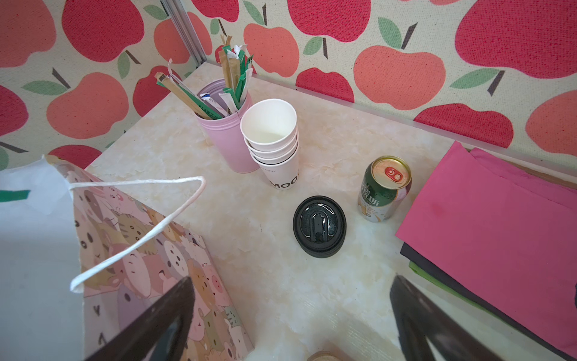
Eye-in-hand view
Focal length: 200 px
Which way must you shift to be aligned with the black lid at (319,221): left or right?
Right.
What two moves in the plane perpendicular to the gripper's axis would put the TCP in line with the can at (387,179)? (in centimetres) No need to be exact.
Right 14 centimetres, then down 5 centimetres.
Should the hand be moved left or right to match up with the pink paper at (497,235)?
Right.
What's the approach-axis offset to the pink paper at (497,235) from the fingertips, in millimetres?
154 millimetres.
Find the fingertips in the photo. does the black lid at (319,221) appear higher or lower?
Higher.
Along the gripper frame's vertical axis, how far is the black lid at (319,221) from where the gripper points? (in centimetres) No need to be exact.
Down 13 centimetres.
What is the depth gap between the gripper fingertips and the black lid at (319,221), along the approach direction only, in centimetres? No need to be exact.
20 centimetres.
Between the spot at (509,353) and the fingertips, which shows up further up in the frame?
The fingertips.
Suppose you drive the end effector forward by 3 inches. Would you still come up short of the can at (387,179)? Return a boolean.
True
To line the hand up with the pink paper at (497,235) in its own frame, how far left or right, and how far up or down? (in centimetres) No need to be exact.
Right 30 centimetres, then down 12 centimetres.
